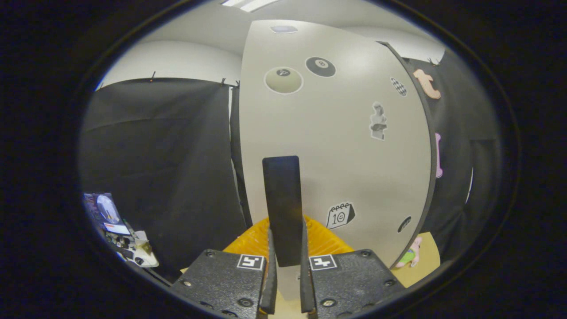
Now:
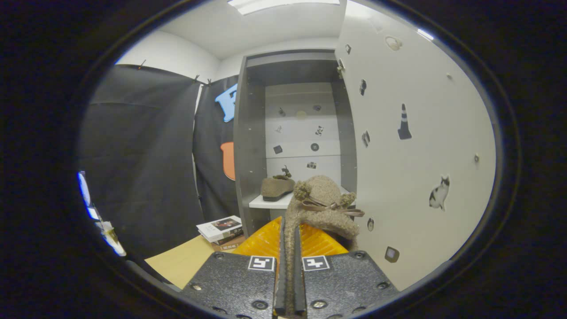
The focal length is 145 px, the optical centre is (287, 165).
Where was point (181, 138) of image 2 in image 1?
[219, 143]
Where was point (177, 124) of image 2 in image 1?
[214, 131]
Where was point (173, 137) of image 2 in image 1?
[211, 143]
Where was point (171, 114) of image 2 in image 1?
[205, 123]
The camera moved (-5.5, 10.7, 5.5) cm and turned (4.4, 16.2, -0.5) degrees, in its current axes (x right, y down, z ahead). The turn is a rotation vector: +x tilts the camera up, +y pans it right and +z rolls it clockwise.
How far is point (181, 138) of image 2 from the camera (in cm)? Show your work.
Match in image 1: (219, 143)
Lens distortion: too large to triangulate
Estimated depth ≈ 89.7 cm
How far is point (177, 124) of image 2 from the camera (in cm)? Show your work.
Match in image 1: (214, 131)
Lens distortion: too large to triangulate
Estimated depth ≈ 85.4 cm
